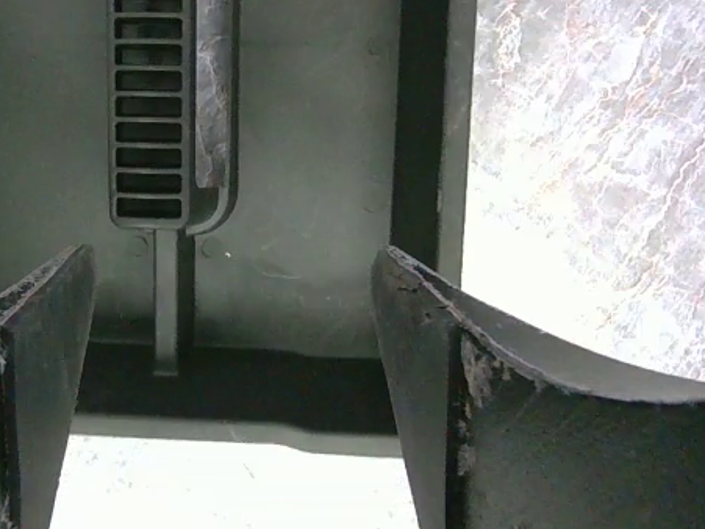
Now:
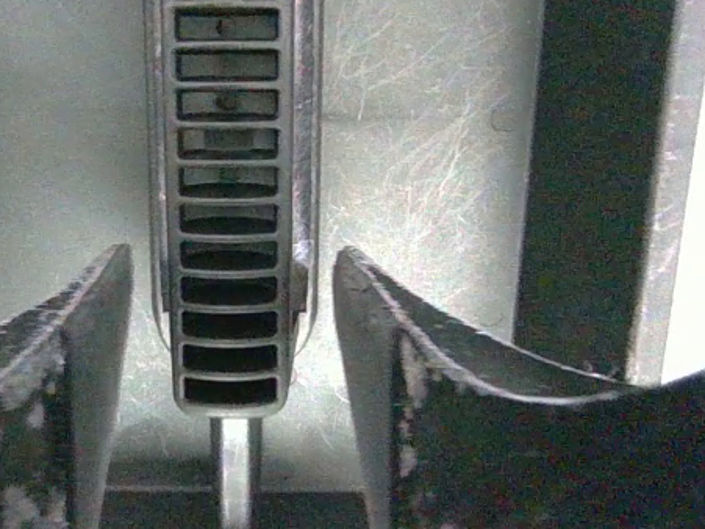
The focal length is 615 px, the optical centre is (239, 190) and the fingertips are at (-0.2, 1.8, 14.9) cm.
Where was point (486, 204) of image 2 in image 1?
[367, 111]
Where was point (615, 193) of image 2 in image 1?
[430, 106]
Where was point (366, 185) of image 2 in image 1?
[275, 96]
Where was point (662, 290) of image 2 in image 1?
[455, 177]
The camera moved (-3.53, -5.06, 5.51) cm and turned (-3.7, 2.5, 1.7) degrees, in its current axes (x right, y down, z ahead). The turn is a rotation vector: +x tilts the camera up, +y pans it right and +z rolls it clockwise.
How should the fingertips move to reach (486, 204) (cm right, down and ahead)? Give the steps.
Match in image 1: (367, 111)
Lens distortion: small
Without the rotation = (367, 111) rotated by (3.7, -2.5, -1.7) degrees = (337, 68)
Disparity in x = 337 - 486 = -149 px
Pixels from centre = 337 - 239 = 98 px
Depth = (focal length * move right - pixels from centre * move ahead) / disparity = (615 * (-3.53) - 98 * 5.51) / (-149) = (-2170.95 - 539.98) / (-149) = -2710.93 / (-149) = 18.2 cm
Right of the camera = (x - centre x) * depth / focal length = (486 - 239) * 18.2 / 615 = 7.3 cm
Down from the camera = (y - centre y) * depth / focal length = (204 - 190) * 18.2 / 615 = 0.4 cm
From the fingertips = (right, down, depth) - fingertips = (7.3, 0.4, 18.2) - (-0.2, 1.8, 14.9) = (7.5, -1.4, 3.3) cm
If I closed now, would that point be between the fingertips? no
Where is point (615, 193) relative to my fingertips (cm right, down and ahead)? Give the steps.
Match in image 1: (430, 106)
Lens distortion: small
Without the rotation = (430, 106) rotated by (3.7, -2.5, -1.7) degrees = (400, 61)
Disparity in x = 400 - 615 = -215 px
Pixels from centre = 400 - 239 = 161 px
Depth = (focal length * move right - pixels from centre * move ahead) / disparity = (615 * (-3.53) - 161 * 5.51) / (-215) = (-2170.95 - 887.11) / (-215) = -3058.06 / (-215) = 14.2 cm
Right of the camera = (x - centre x) * depth / focal length = (615 - 239) * 14.2 / 615 = 8.7 cm
Down from the camera = (y - centre y) * depth / focal length = (193 - 190) * 14.2 / 615 = 0.1 cm
From the fingertips = (right, down, depth) - fingertips = (8.7, 0.1, 14.2) - (-0.2, 1.8, 14.9) = (8.9, -1.7, -0.7) cm
If I closed now, would that point be between the fingertips? no
